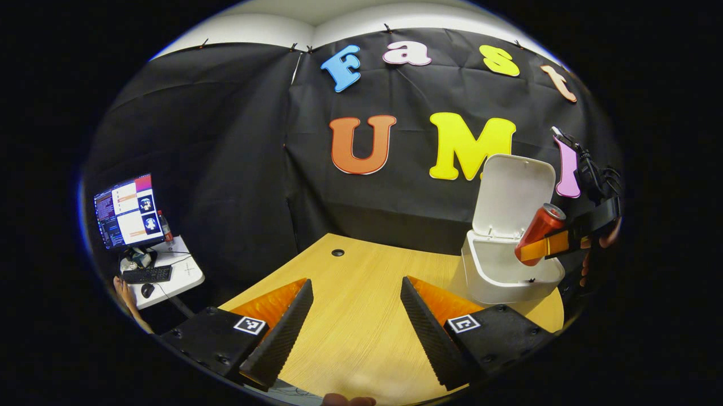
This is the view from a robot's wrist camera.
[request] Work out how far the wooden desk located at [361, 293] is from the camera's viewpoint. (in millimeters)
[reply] Maybe 447 millimeters.
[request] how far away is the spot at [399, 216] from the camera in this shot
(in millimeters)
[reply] Close to 709 millimeters.
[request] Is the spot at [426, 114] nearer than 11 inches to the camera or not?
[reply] No
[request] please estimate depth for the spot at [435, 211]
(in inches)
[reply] Close to 25.8 inches.
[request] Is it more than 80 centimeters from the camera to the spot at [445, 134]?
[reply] No
